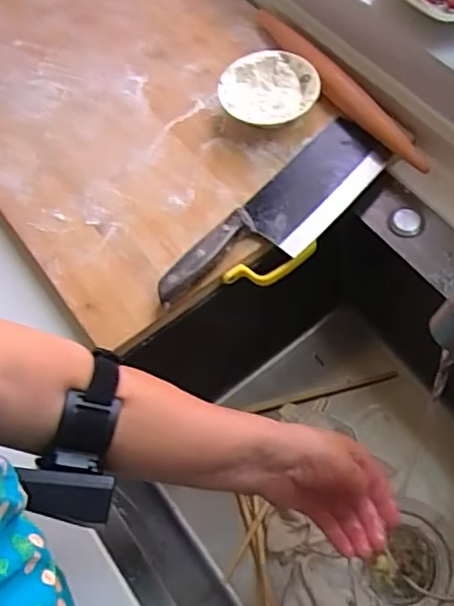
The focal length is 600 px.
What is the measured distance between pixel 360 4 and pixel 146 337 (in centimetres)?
42.9

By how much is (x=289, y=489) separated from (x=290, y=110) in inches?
15.67

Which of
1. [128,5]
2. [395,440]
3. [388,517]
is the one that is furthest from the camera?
[128,5]

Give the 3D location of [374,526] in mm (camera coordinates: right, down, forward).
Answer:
(127, 191, 505)

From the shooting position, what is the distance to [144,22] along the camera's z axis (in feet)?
2.711

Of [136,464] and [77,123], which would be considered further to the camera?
[77,123]

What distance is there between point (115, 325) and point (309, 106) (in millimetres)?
317

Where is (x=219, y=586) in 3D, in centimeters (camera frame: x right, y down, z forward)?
(-0.5, 31.4, 68.0)

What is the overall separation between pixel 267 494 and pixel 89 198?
0.385 metres

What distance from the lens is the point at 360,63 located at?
2.262 ft

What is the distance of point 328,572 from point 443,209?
16.82 inches

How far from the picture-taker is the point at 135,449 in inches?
17.20

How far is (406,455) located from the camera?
0.719 metres

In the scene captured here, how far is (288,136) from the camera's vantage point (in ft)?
2.254

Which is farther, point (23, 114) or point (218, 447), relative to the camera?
point (23, 114)

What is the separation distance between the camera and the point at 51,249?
660mm

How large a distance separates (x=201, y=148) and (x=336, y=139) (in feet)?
0.503

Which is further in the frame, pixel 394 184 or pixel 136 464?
pixel 394 184

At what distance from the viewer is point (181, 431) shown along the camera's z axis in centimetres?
44.2

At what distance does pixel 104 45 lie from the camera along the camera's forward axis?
0.804 m

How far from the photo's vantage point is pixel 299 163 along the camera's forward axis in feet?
2.141

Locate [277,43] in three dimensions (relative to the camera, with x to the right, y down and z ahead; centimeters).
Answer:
(6.3, -31.2, 72.2)

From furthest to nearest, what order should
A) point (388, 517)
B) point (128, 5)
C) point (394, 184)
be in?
point (128, 5) > point (394, 184) > point (388, 517)
